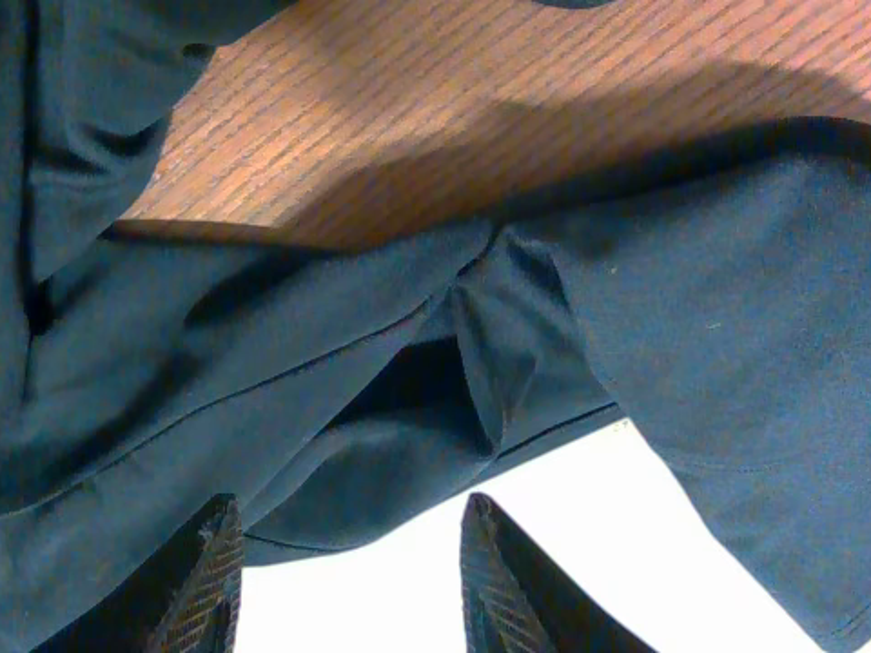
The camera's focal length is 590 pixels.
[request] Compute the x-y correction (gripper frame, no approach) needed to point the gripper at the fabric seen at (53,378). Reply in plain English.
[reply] The alignment correction needed for the fabric seen at (53,378) in the gripper's own frame is 9.6 cm to the left and 2.3 cm down.
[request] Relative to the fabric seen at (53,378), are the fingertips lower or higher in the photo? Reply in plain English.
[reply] The fingertips are lower in the photo.
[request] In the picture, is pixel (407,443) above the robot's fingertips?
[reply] Yes.
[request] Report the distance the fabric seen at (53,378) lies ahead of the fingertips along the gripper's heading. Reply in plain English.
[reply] Along the tool axis, the fabric seen at (53,378) sits beyond the tool tip by 9.1 cm.
